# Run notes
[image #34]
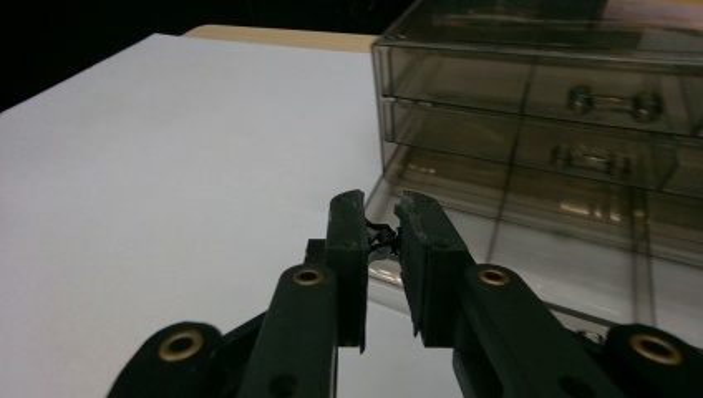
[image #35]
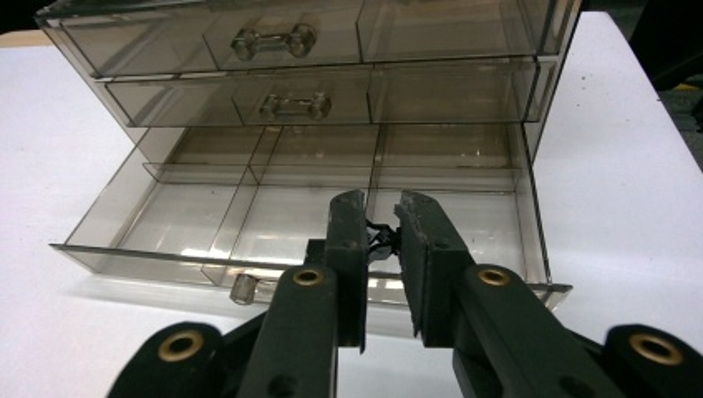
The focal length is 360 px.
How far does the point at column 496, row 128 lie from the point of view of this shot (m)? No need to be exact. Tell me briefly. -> Estimated at 0.22 m.
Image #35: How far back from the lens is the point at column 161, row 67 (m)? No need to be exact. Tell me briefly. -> Close to 0.18 m.
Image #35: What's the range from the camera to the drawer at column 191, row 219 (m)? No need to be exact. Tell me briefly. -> The depth is 0.21 m.
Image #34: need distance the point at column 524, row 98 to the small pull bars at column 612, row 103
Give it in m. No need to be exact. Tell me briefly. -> Roughly 0.04 m.
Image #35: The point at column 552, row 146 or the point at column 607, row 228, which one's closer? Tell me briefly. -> Going with the point at column 607, row 228.
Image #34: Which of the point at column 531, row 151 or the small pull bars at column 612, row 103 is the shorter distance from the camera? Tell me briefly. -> The small pull bars at column 612, row 103 is nearer.
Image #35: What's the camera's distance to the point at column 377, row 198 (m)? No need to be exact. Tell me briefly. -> Its depth is about 0.20 m.
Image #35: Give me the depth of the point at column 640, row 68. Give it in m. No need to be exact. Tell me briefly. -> The depth is 0.25 m.
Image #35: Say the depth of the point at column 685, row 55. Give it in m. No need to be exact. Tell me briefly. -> 1.01 m or so.
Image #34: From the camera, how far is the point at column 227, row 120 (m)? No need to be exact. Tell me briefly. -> Maybe 0.36 m.
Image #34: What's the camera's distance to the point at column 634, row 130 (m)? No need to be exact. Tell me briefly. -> About 0.17 m from the camera.
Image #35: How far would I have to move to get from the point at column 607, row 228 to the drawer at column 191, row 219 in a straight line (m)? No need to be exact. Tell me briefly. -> I'd say 0.22 m.
